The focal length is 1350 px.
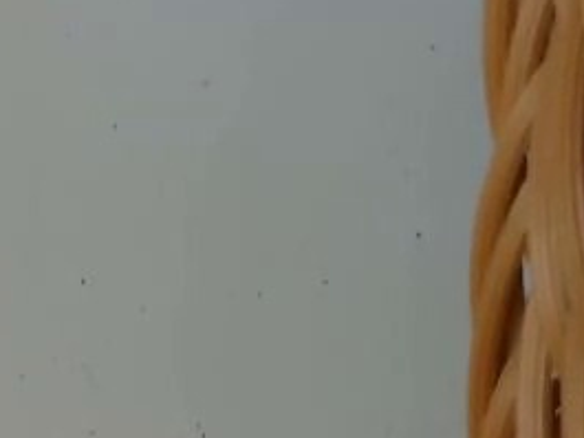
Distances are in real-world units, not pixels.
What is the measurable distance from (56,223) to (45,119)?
0.02 m

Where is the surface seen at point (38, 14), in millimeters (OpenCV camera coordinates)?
(-47, -38, 250)

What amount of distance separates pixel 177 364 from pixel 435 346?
0.188 ft

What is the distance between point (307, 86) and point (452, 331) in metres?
0.06

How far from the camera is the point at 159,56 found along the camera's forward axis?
0.26m

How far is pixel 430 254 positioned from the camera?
286 mm

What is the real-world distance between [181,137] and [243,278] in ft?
0.10

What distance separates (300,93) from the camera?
0.897 ft

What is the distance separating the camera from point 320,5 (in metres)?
0.28

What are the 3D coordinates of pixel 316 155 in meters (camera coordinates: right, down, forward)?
(0.005, -0.013, 0.275)

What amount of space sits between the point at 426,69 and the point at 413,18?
1.1 centimetres

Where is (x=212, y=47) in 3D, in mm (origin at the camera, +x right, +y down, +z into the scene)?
(-15, -33, 266)

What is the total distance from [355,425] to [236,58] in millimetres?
79

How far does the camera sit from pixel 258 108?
27.0 cm

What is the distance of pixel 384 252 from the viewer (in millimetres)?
281

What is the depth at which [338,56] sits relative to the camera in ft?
0.91

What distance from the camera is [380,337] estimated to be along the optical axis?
0.924ft

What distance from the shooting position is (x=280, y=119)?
272 millimetres
